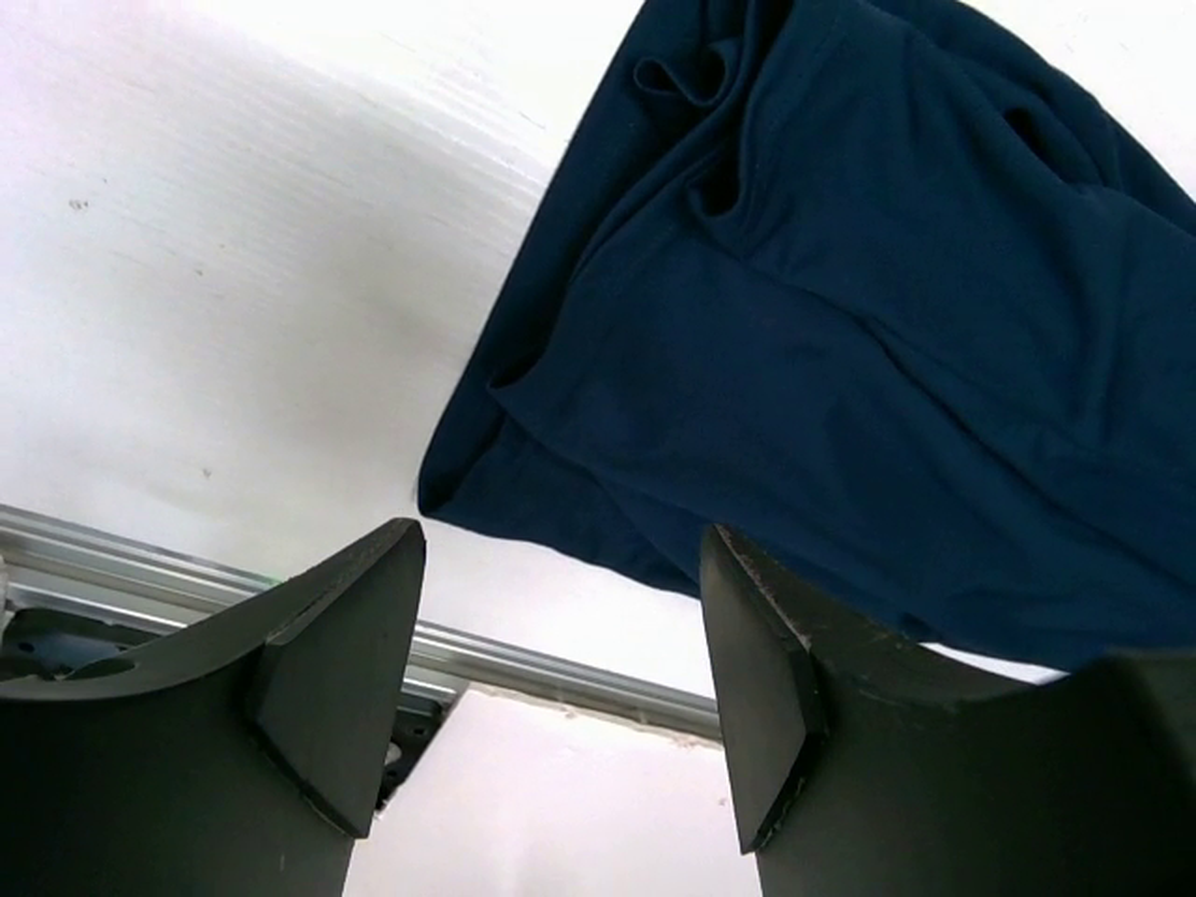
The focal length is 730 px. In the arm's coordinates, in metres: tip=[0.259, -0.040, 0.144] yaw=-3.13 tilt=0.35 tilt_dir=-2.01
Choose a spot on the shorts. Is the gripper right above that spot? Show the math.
Shorts: at (879, 318)
Spot straight below the gripper: (526, 303)
Gap right in the image ~ 0.132 m
Gap up in the image ~ -0.012 m
Image right, in the arm's axes = (cos(yaw), sin(yaw)) = (cos(-3.13), sin(-3.13)) = (-1.000, -0.012)
Image up, in the arm's axes = (-sin(yaw), cos(yaw)) = (0.012, -1.000)
Move = gap right * image right + gap up * image up = 0.132 * (-1.000, -0.012) + (-0.012) * (0.012, -1.000) = (-0.132, 0.010) m
Target = tip + move = (0.259, -0.040) + (-0.132, 0.010) = (0.127, -0.030) m
Length of the move = sqrt((-0.132)**2 + 0.010**2) = 0.132 m
Lined up (within 0.02 m)? 0.132 >= 0.02, so no
